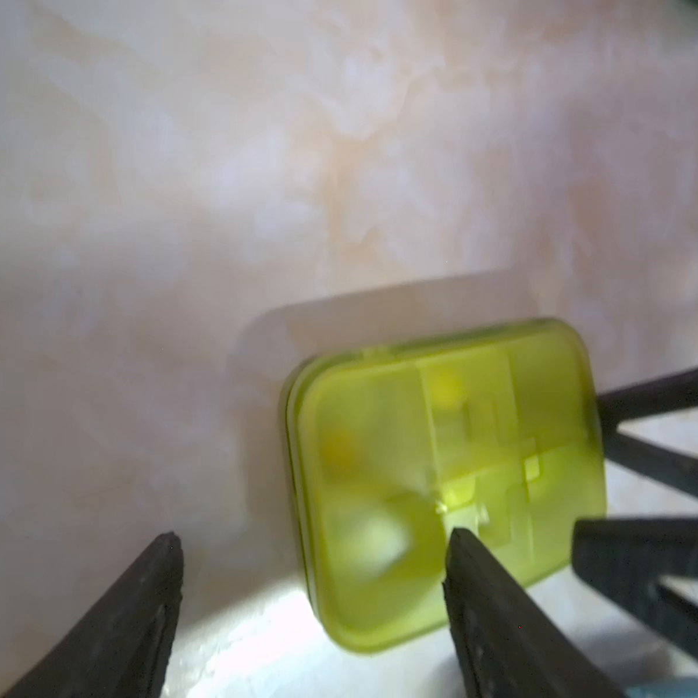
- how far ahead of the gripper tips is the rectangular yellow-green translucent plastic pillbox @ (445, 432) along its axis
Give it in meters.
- 0.021 meters
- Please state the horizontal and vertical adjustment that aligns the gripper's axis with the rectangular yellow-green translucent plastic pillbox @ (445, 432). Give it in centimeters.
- 3.7 centimeters right, 2.0 centimeters up
